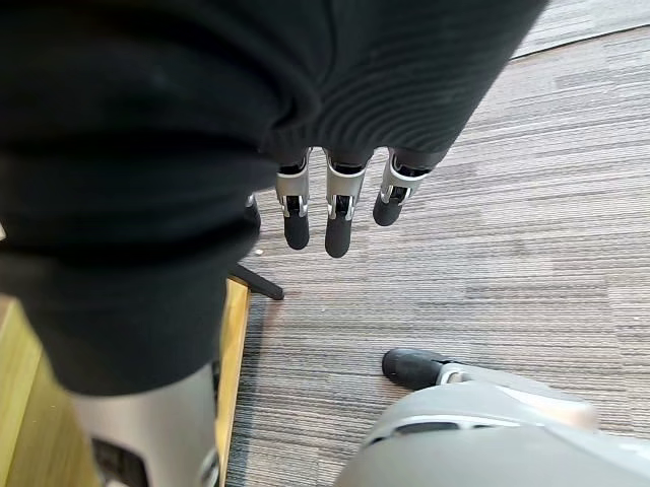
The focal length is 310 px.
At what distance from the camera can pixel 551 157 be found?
53.0 centimetres

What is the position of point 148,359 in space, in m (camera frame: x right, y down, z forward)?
(-0.030, 0.019, 0.055)

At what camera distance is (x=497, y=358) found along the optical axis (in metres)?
0.470

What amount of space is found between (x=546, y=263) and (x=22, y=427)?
2.202 ft

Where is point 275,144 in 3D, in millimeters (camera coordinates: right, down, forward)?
(-8, -23, 62)

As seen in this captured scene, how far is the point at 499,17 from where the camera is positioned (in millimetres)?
43

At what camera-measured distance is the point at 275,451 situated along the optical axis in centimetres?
53.9

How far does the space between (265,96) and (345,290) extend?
553 mm

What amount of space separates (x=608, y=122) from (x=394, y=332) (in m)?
0.518

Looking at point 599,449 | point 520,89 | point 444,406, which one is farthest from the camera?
point 520,89

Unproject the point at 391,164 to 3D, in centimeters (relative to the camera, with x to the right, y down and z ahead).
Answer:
(2.9, -3.5, 11.7)

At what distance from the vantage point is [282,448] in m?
0.537

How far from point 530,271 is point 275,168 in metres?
0.558

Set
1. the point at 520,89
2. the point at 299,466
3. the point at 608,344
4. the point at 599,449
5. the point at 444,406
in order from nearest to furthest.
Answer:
the point at 599,449
the point at 444,406
the point at 608,344
the point at 299,466
the point at 520,89

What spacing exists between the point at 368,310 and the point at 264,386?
247 mm

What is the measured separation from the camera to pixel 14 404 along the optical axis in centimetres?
23.6

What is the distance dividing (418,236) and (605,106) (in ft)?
1.290

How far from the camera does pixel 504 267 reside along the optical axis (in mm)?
504

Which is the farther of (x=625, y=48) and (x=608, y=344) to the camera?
(x=625, y=48)

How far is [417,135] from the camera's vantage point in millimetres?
74

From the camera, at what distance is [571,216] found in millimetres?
492

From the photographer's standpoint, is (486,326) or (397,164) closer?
(397,164)

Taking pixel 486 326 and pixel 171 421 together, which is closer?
pixel 171 421
